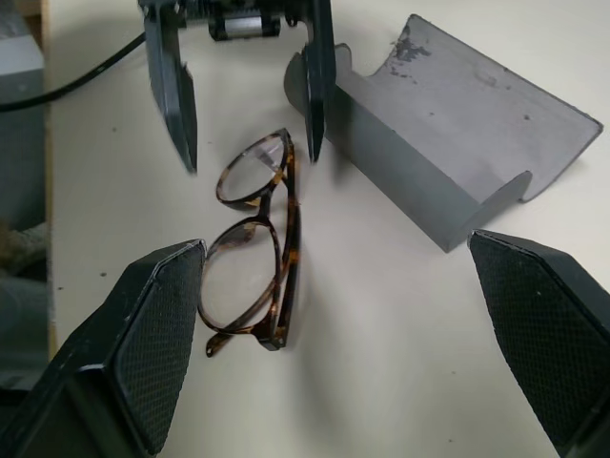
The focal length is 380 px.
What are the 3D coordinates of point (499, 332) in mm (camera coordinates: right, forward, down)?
(46, 87, 24)

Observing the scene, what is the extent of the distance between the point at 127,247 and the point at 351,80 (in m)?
0.150

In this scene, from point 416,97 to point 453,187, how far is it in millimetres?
115

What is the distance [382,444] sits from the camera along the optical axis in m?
0.136

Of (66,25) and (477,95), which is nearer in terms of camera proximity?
(477,95)

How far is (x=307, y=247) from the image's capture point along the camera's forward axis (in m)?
0.190

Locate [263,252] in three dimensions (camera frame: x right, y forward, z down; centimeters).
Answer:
(-1.8, 18.8, 1.2)

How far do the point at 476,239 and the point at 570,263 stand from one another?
28mm

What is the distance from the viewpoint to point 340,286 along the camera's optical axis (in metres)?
0.177

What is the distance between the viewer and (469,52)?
0.238m

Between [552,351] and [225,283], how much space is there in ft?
0.448

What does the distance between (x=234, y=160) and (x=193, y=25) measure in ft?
0.242

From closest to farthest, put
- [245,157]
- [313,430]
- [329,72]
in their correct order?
[313,430] → [329,72] → [245,157]

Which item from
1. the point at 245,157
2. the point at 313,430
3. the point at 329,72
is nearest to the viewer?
the point at 313,430

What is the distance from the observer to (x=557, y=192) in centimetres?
21.1

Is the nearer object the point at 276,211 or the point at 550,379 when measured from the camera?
the point at 550,379

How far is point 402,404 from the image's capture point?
0.469 ft

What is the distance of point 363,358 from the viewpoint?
0.156m

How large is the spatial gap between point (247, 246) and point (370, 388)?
8.8 centimetres

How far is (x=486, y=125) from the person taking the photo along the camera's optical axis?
0.238m

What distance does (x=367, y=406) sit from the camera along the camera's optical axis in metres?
0.144

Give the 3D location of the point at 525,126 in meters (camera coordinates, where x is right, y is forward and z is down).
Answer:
(0.137, 0.227, -0.062)

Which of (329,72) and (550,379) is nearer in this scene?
(550,379)
